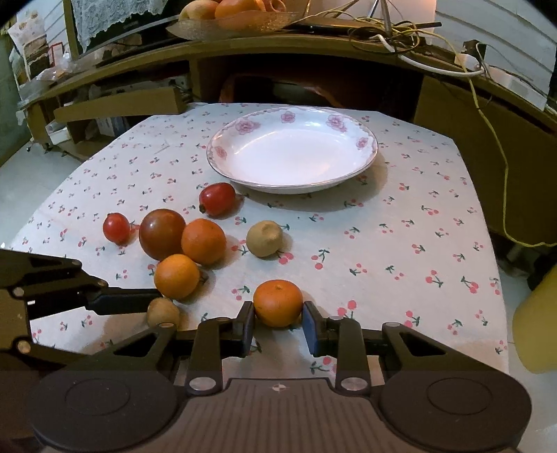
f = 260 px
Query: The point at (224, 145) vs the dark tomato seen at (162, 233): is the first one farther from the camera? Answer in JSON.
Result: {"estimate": true}
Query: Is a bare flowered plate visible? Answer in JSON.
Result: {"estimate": true}
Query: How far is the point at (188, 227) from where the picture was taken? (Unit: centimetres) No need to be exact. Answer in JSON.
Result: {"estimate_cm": 19}
